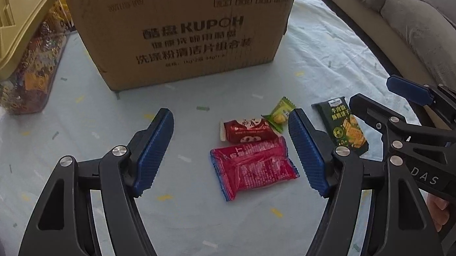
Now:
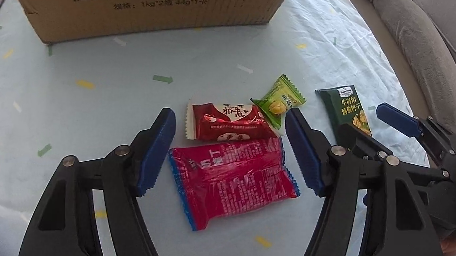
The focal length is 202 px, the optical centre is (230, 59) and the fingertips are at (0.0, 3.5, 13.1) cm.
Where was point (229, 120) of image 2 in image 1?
[246, 128]
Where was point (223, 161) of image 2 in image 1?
[244, 154]
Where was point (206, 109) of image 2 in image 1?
[231, 124]
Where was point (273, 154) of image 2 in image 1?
[277, 148]
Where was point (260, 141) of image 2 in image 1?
[268, 141]
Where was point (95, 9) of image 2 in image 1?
[153, 67]
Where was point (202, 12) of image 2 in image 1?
[223, 61]
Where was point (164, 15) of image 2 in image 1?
[198, 67]
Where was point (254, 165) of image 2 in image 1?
[264, 155]
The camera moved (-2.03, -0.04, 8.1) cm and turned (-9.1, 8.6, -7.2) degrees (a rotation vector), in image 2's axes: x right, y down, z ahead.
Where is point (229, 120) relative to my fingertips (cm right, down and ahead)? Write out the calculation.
Match in image 1: (246, 128)
Lens distortion: too large to triangulate
Depth ≈ 12.1 cm
Right of the camera ≈ -0.1 cm
Down from the camera ≈ 3.8 cm
Offset = (right, down, depth) - fingertips = (-0.1, 3.8, 12.1) - (0.0, 3.5, 13.1) = (-0.1, 0.3, -1.0) cm
Between the fingers? yes
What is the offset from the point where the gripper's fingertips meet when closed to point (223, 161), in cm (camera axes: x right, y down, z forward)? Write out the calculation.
Match in image 1: (244, 154)
Lens distortion: noticeable, but triangulation still works here
Corrected for the turn = (244, 154) rotated by (9.1, -8.6, 7.2) degrees = (204, 117)
Shift in y = 117 - 161 = -44 px
Pixels from centre = 117 - 59 = 58 px
Depth = (focal length × move down - pixels from centre × move ahead) / shift = (202 × (-0.04) - 58 × 8.1) / (-44) = (-8.08 - 469.8) / (-44) = -477.88 / (-44) = 10.9 cm
Right of the camera ≈ -0.4 cm
Down from the camera ≈ 6.0 cm
Offset = (right, down, depth) - fingertips = (-0.4, 6.0, 10.9) - (0.0, 3.5, 13.1) = (-0.4, 2.5, -2.2) cm
Between the fingers? no
